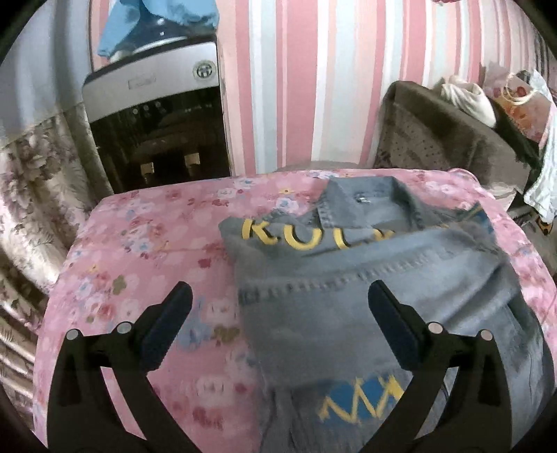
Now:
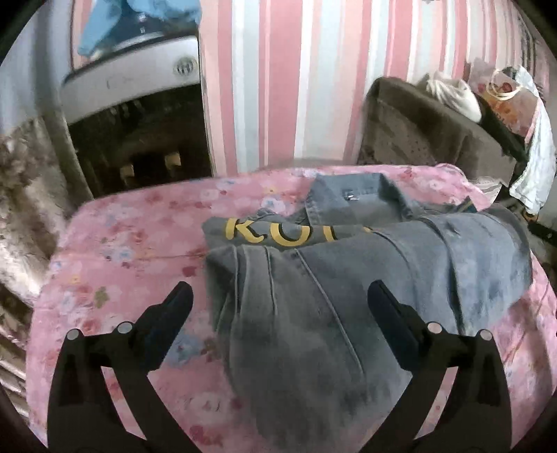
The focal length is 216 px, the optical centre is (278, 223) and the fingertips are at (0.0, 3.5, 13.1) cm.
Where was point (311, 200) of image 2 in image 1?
[324, 202]
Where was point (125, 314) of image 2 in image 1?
[141, 300]
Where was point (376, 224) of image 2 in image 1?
[385, 227]
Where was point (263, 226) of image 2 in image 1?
[278, 228]
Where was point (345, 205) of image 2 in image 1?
[356, 206]
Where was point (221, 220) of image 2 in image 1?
[237, 220]
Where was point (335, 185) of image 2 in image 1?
[347, 187]
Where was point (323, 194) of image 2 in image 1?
[335, 195]
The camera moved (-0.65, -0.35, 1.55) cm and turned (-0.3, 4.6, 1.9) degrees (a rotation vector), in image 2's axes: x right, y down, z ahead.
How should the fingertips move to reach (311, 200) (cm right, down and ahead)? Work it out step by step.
Match in image 1: (324, 202)
Lens distortion: small
Without the rotation = (324, 202) rotated by (0.3, -4.6, -1.9) degrees = (305, 200)
Parallax in x = 305 − 311 = -6 px, too small to triangulate
Depth ≈ 29.7 cm
Right of the camera ≈ 4.7 cm
Down from the camera ≈ -3.2 cm
Offset = (right, down, depth) − fingertips = (4.7, -3.2, 29.7) − (0.0, 3.5, 13.1) = (4.7, -6.7, 16.6) cm
Between the fingers? no
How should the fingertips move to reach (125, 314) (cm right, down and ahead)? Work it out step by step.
Match in image 1: (141, 300)
Lens distortion: too large to triangulate
Depth ≈ 18.0 cm
Right of the camera ≈ -17.0 cm
Down from the camera ≈ 10.1 cm
Offset = (right, down, depth) − fingertips = (-17.0, 10.1, 18.0) − (0.0, 3.5, 13.1) = (-17.0, 6.6, 4.9) cm
Between the fingers? no
